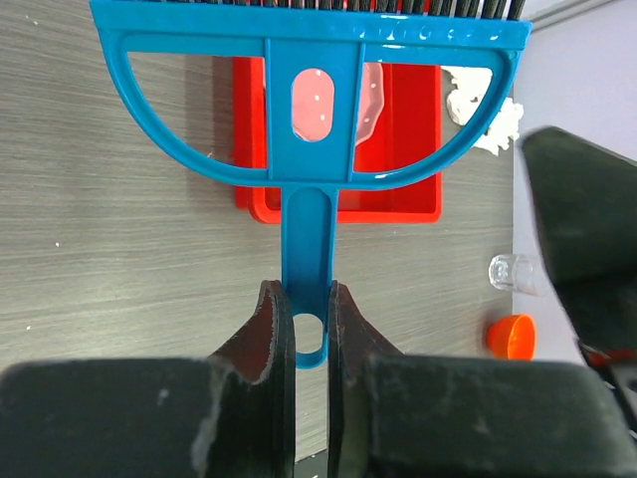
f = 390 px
**Camera-to-pixel x=231, y=317 range (meters)? Just the number.**
0.438

**Tell me the distance between the camera and pixel x=165, y=17. Use meters. Just the number.**
0.092

**If you stretched a string from pixel x=165, y=17 straight to pixel x=451, y=169, how long would it be (meters)? Just the number.**
0.653

**Can you tell how far pixel x=540, y=197 is from the camera (meters)? Just the number.**
0.155

